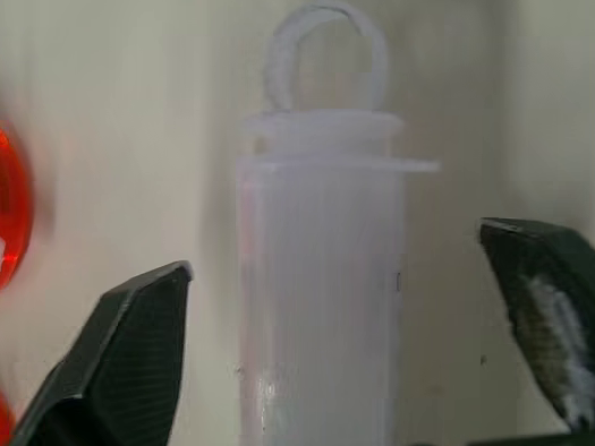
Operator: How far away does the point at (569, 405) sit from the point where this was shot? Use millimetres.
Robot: ~70 millimetres.
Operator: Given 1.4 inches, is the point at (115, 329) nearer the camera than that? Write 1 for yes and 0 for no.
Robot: 0
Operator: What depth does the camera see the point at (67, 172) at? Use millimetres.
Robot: ~164 millimetres.
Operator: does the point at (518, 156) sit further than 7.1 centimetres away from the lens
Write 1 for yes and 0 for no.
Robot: 1
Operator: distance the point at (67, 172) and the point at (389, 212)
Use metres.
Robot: ~0.126 metres.
